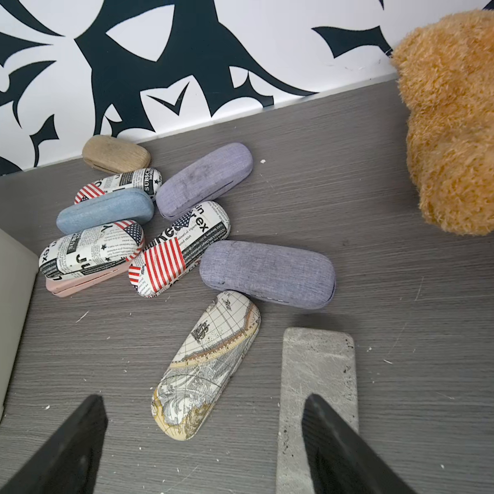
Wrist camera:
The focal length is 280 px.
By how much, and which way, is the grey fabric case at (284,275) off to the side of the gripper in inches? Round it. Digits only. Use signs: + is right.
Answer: 3
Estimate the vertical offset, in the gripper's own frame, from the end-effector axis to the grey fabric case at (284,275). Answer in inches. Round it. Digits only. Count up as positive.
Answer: -3
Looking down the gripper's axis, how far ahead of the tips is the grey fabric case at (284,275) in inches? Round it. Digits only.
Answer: 8
